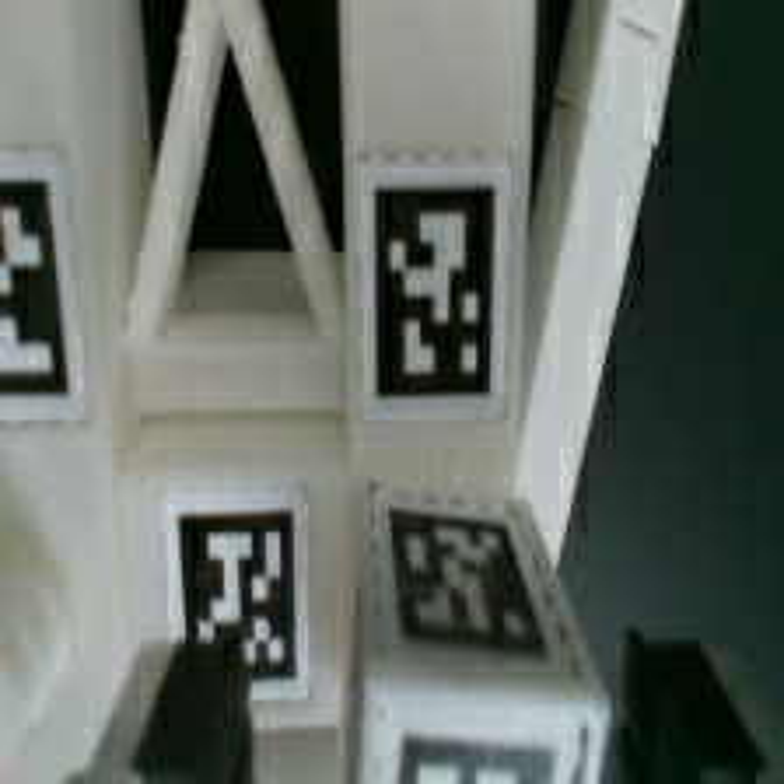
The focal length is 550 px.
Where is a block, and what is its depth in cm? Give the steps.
Position in the image: (474, 666)
Opposite edges: (357, 634), (584, 652)
Size in pixels = sqrt((584 - 357)^2 + (652 - 634)^2) = 228 px
Physical size ≈ 3.1 cm
Distance = focal length * physical size / size in pixels = 550 * 3.1 / 228 = 7.5 cm
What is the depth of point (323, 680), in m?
0.11
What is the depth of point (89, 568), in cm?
10.1
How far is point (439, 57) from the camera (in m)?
0.09
